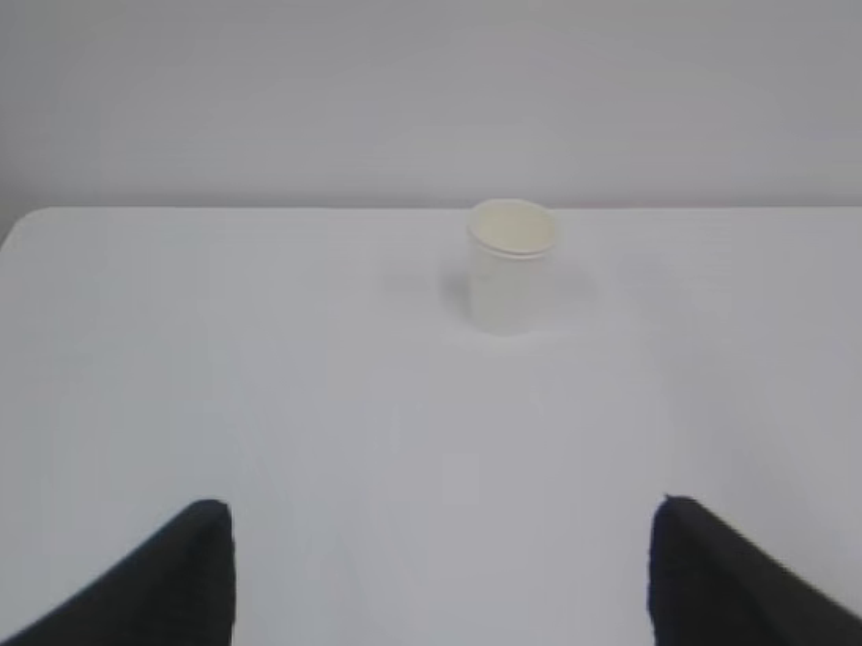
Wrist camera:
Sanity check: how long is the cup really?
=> About 10.6 cm
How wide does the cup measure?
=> About 5.6 cm
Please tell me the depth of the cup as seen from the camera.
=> About 58.6 cm
